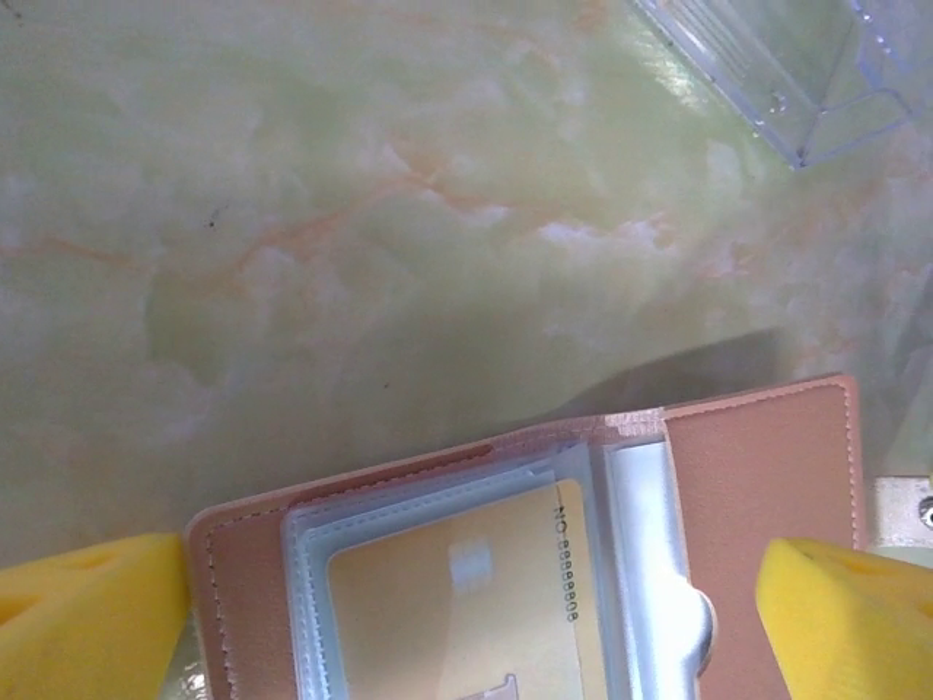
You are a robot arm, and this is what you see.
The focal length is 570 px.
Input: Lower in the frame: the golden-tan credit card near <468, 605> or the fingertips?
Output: the golden-tan credit card near <468, 605>
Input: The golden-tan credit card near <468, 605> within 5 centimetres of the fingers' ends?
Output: yes
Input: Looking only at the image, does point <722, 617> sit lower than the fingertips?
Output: yes
